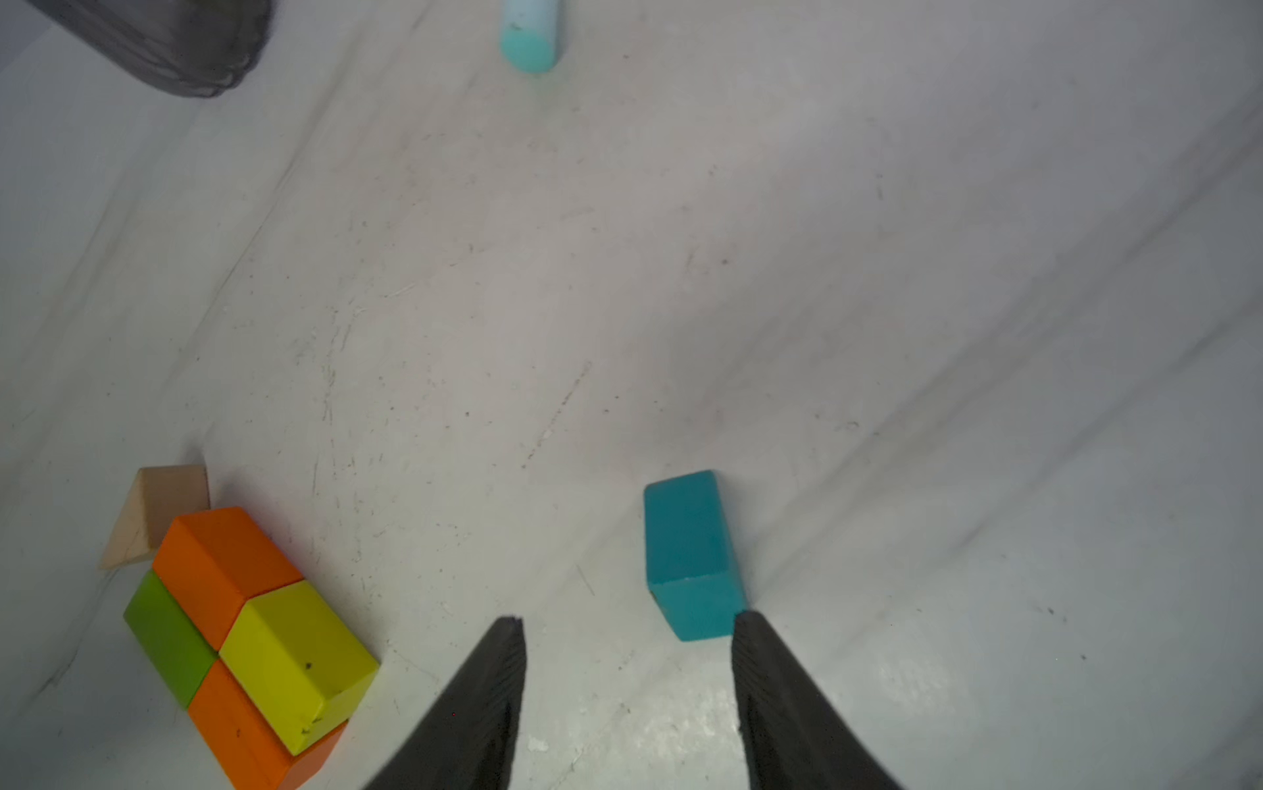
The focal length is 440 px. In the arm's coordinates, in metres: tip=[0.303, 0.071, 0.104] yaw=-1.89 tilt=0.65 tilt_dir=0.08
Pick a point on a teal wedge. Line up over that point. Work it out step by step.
Teal wedge: pixel (689, 548)
Going straight down, the gripper lands at: (675, 566)
Error right in the image ≈ 0.004 m
Error up in the image ≈ 0.006 m
Image right, in the arm's axes = (cos(yaw), sin(yaw)) = (cos(-1.89), sin(-1.89)) = (-0.314, -0.949)
Image up, in the arm's axes = (-sin(yaw), cos(yaw)) = (0.949, -0.314)
Move = error right * image right + error up * image up = 0.004 * (-0.314, -0.949) + 0.006 * (0.949, -0.314) = (0.004, -0.006) m
Target = tip + move = (0.303, 0.071) + (0.004, -0.006) = (0.307, 0.065) m
Length of the move = sqrt(0.004^2 + (-0.006)^2) = 0.007 m
Lined up already (within 0.02 m)? 0.007 < 0.02, so yes
